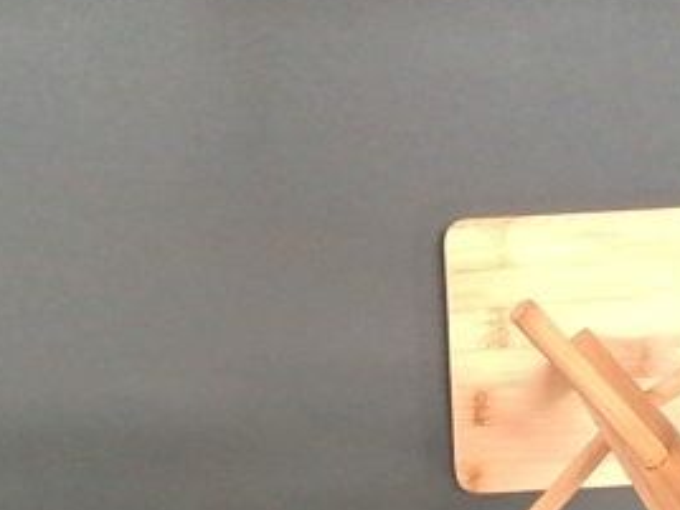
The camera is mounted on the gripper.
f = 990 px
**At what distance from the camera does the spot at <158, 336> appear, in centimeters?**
~58.0 cm

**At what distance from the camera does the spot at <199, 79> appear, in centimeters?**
~56.4 cm

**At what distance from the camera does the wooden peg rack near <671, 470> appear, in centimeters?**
~32.6 cm

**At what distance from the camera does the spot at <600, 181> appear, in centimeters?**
~55.5 cm

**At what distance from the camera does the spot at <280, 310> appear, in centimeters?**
~57.4 cm

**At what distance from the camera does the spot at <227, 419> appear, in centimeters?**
~58.2 cm

